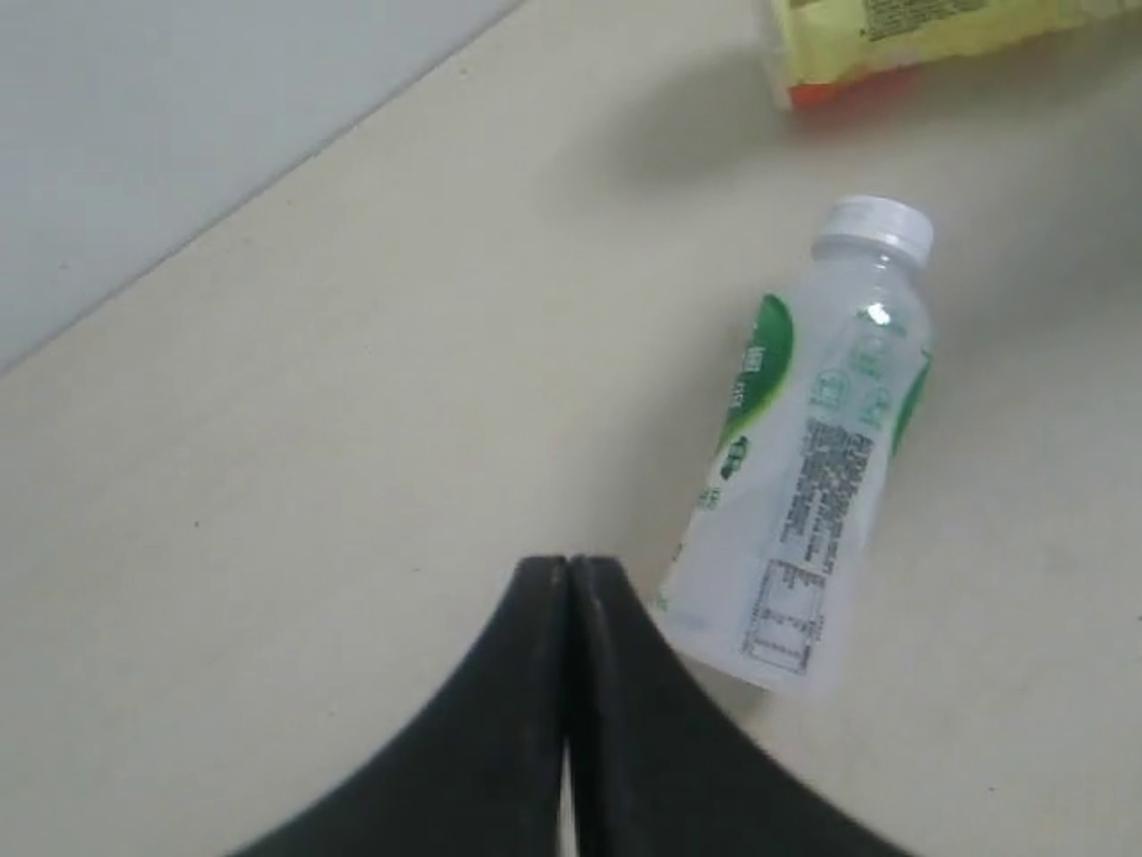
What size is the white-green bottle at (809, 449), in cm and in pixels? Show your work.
True size: about 17.4 cm
Edges: (729, 674), (898, 202)
Apparent size = sqrt((898 - 729)^2 + (674 - 202)^2) = 501 px
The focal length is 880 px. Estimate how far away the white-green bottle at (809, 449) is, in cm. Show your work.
Depth = focal length * true size / apparent size = 880 * 17.4 / 501 = 30.6 cm
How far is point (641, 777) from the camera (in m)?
0.07
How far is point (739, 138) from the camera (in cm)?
39.5
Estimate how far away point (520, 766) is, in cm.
6.9
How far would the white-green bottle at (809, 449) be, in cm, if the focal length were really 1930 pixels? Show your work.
Depth = focal length * true size / apparent size = 1930 * 17.4 / 501 = 67.0 cm
